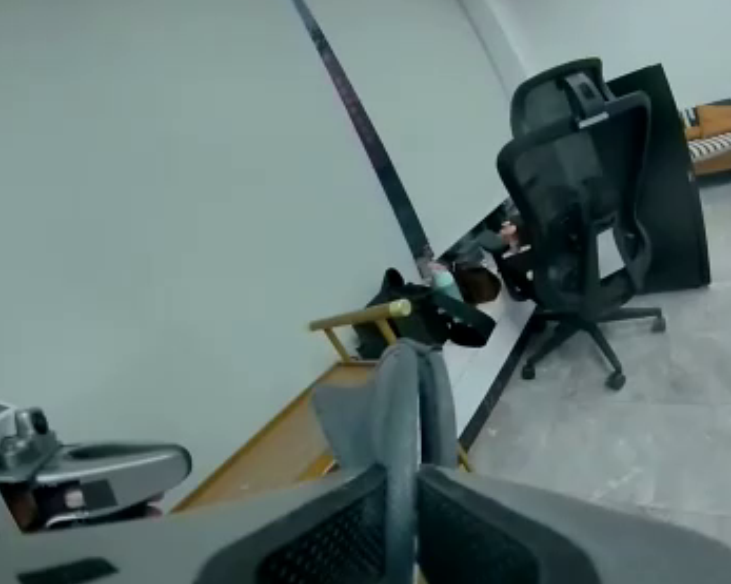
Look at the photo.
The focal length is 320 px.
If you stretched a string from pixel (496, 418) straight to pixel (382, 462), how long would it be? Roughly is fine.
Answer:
134 centimeters
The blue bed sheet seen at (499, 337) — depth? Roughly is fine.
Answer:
Not visible
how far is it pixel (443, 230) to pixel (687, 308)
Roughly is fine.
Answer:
125 centimeters
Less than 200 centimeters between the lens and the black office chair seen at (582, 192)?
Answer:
Yes
